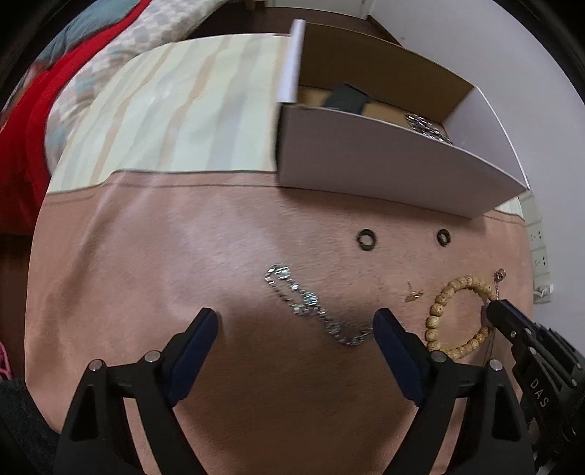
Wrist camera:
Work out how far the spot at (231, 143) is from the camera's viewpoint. 14.4 centimetres
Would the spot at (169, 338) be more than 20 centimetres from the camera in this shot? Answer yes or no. no
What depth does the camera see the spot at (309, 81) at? 16.1 centimetres
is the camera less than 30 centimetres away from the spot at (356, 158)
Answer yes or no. yes
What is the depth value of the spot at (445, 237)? 14.6 centimetres
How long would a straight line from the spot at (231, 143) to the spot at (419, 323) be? 18.2 centimetres
